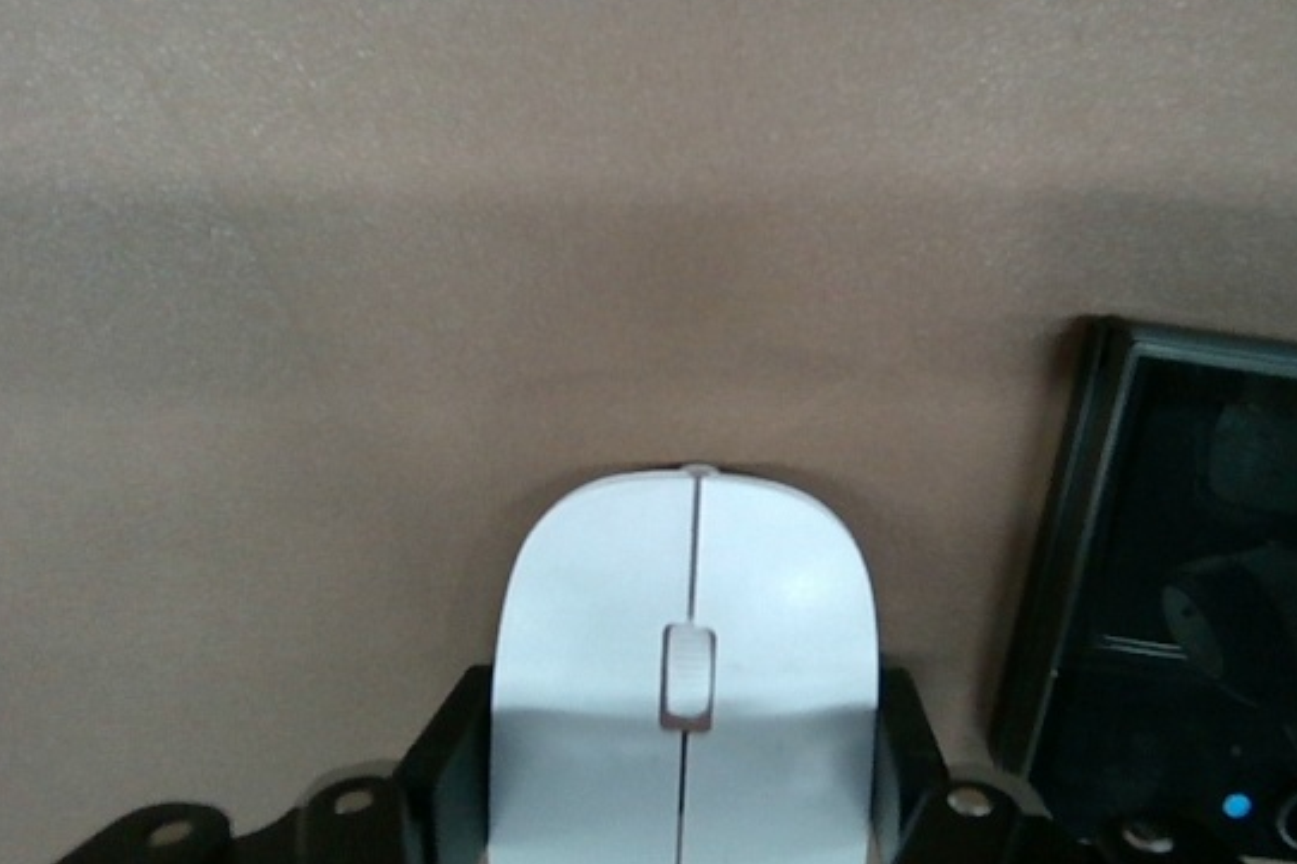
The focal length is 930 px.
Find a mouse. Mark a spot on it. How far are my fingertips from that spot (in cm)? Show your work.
Where the fingertips would meet: at (686, 746), depth ≈ 16.4 cm
Mouse: at (685, 666), depth ≈ 13.7 cm
Forward = object depth - fingertip depth = 13.7 - 16.4 = -2.7 cm
Right of the fingertips ≈ 0.2 cm
Down from the fingertips ≈ -2.2 cm
Distance = √(forward² + right² + down²) = √((-2.7)² + 0.2² + (-2.2)²) = 3.5 cm
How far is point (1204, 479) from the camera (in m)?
0.13
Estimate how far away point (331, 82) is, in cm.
12.9
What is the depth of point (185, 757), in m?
0.15
